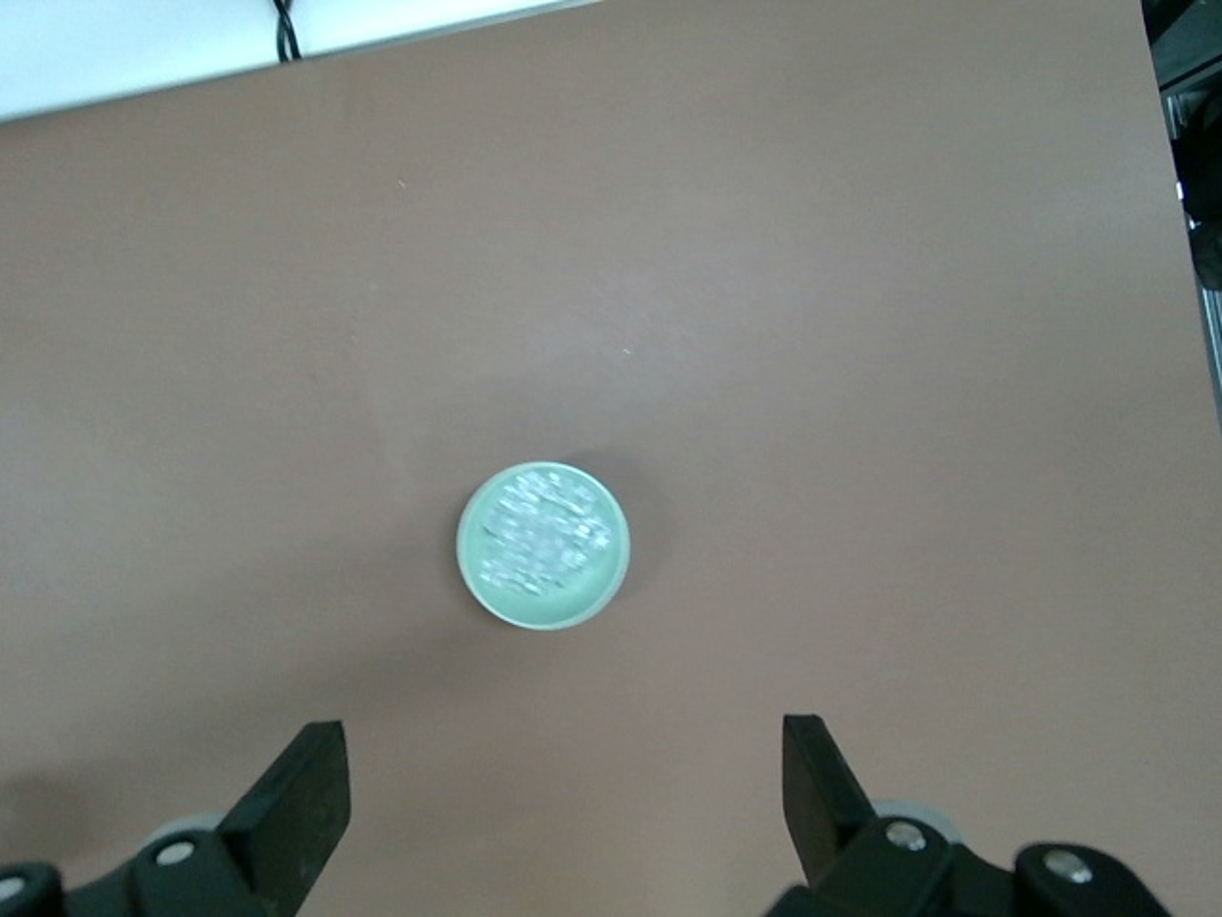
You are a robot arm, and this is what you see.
Tell me the width of the green bowl at column 541, row 530 in the real world.
(A) 0.22m
(B) 0.14m
Answer: B
